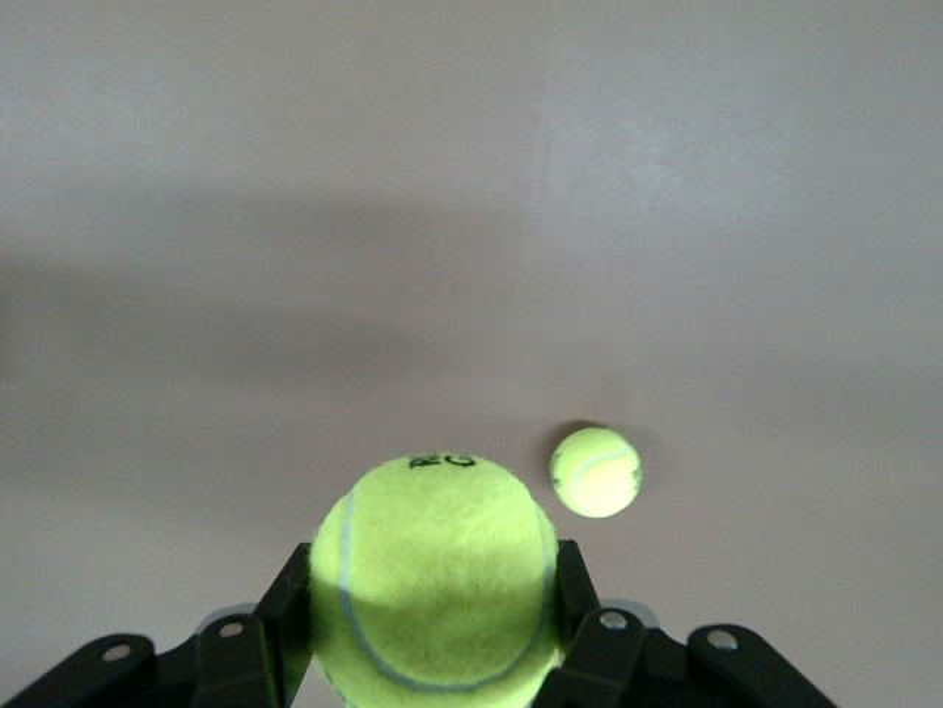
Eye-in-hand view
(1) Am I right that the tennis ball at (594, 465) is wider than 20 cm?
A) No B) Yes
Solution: A) No
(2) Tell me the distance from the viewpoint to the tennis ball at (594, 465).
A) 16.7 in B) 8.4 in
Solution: A) 16.7 in
